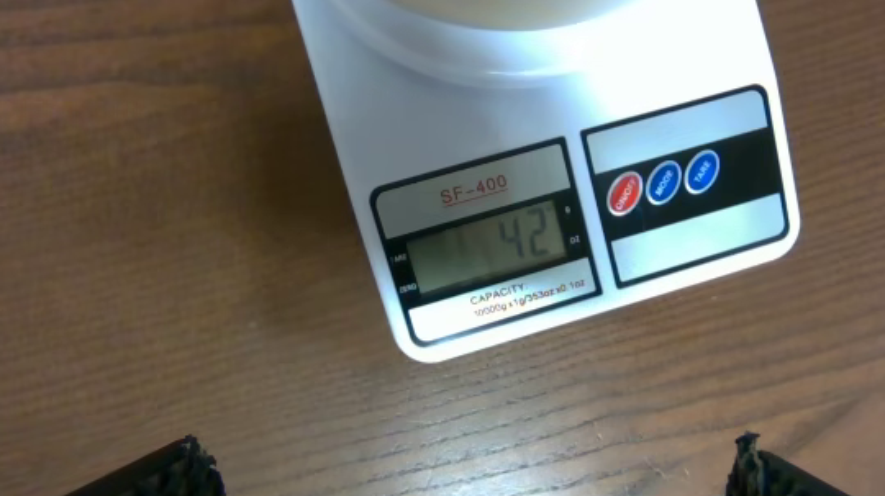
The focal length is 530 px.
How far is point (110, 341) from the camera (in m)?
0.184
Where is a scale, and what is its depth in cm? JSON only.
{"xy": [564, 153], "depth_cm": 17.6}
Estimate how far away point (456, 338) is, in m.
0.179
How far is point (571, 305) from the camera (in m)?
0.184
